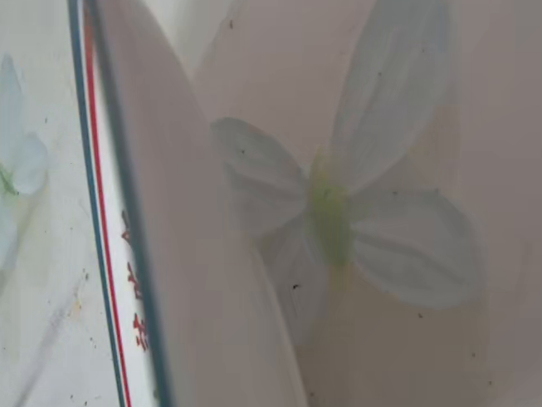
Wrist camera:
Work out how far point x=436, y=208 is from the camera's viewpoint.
14.1 centimeters.

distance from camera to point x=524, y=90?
12.8 centimeters.

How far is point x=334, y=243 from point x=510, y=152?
5.5 centimeters.

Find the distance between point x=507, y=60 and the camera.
13.1 centimeters.

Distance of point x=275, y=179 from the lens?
18.3 centimeters.

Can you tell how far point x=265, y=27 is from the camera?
19.0 centimeters.

